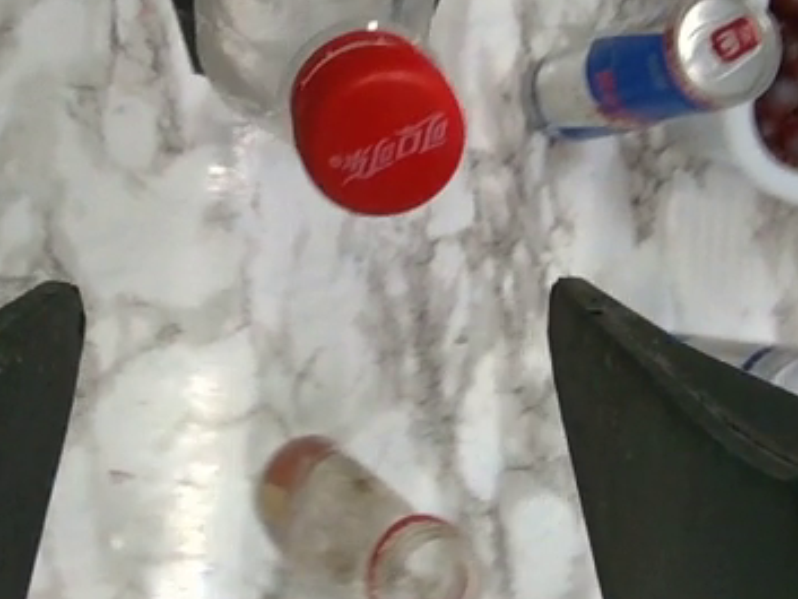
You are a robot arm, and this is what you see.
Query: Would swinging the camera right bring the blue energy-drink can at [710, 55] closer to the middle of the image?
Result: Yes
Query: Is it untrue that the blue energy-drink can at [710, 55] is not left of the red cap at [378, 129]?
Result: No
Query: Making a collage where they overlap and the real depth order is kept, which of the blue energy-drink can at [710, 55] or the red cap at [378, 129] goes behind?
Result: The blue energy-drink can
